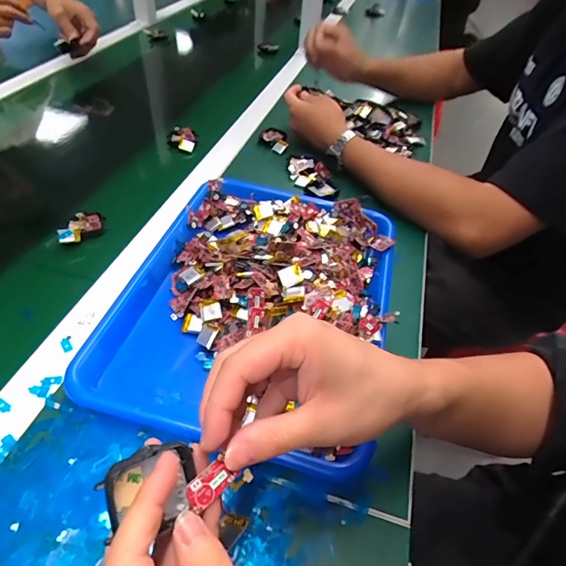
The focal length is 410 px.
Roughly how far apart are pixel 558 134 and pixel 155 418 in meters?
0.501

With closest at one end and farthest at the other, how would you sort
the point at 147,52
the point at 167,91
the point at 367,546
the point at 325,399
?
the point at 325,399 < the point at 367,546 < the point at 147,52 < the point at 167,91

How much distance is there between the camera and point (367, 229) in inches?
19.28

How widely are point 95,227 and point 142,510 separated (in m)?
0.387

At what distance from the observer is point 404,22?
1.465 metres

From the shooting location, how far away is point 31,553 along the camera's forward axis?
26.6 centimetres

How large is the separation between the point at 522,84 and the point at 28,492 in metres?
0.798

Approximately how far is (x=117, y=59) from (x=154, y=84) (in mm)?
108

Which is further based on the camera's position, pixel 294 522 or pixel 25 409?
pixel 25 409

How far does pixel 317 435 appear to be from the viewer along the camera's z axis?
216mm

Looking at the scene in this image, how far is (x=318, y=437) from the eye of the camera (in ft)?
0.711

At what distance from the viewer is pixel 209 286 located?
0.398m

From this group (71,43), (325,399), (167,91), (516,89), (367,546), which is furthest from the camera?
(167,91)

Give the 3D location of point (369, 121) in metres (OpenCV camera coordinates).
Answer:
(0.154, -0.288, 0.730)

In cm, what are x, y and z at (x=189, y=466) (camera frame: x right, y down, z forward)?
(-4.8, 9.5, 21.2)

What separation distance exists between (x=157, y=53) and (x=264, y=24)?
0.884 meters

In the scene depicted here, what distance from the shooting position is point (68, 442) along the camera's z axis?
1.038ft

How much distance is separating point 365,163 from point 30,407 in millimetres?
476

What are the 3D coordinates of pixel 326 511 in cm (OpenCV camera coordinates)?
(3.2, 16.8, 30.2)

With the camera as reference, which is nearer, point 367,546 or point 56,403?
point 367,546

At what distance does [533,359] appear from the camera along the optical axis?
350 millimetres

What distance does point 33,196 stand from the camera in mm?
1119

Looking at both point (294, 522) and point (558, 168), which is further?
point (558, 168)
